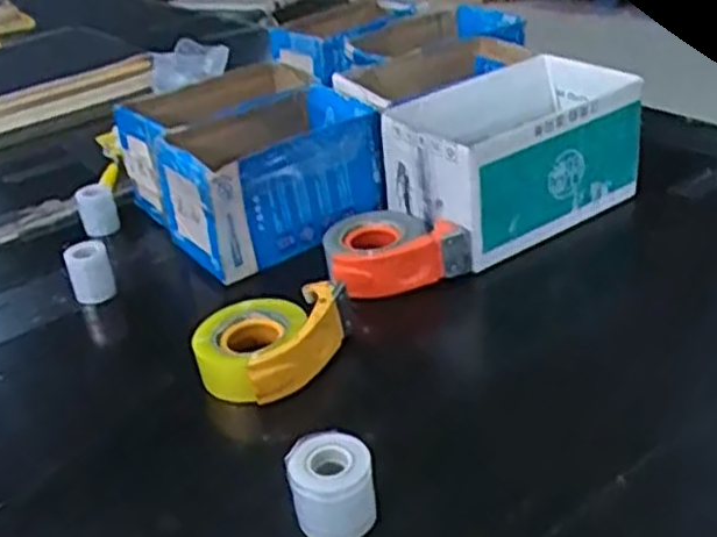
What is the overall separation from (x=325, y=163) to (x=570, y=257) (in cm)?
33.7

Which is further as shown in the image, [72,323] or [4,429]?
[72,323]

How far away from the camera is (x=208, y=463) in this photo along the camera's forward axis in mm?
777

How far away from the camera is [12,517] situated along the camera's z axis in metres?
0.765

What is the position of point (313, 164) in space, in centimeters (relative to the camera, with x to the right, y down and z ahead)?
(-5.8, -13.5, 109.7)

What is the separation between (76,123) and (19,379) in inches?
32.23

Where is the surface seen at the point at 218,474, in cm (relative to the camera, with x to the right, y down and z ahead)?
(-12.8, 18.8, 76.4)

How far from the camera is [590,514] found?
70.0 centimetres

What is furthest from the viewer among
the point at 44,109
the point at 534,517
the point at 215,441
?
the point at 44,109

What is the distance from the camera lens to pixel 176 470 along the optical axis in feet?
2.553

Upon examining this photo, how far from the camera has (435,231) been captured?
100.7cm

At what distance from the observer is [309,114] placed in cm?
119.9

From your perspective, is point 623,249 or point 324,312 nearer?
point 324,312

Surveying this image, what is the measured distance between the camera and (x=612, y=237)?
1.112 m

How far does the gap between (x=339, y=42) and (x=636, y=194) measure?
0.578 m

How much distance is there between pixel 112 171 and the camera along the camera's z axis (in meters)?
1.314

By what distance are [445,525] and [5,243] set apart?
0.812 m

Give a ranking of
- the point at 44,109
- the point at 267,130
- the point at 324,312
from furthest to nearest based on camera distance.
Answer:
1. the point at 44,109
2. the point at 267,130
3. the point at 324,312

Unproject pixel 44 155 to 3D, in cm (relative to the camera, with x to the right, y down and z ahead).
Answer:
(-57.7, -20.9, 153.2)

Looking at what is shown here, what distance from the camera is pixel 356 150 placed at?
1140 millimetres

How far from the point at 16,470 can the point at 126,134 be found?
1.706 ft

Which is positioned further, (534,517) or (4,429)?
(4,429)

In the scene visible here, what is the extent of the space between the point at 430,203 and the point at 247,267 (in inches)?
9.61
